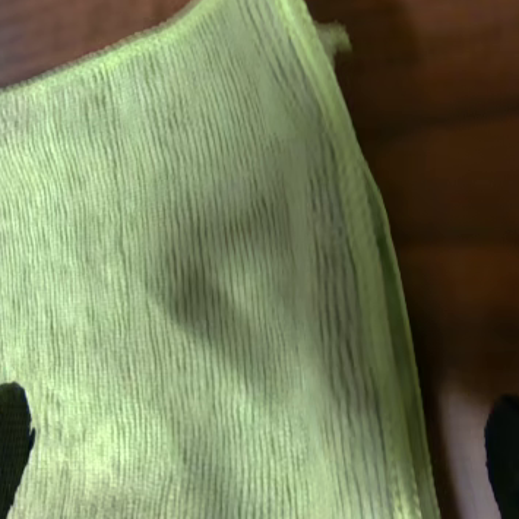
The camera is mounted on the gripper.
- How far does the arm still need to advance before the fingertips are even with the cloth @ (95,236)?
- 2.3 in more.
- How far above or below the gripper's pointing line is the cloth in the wrist camera image?
- 0.7 in up in the wrist view.
- The cloth, left or right of the fingertips, and how much?
- Should be 1.9 in to the left.
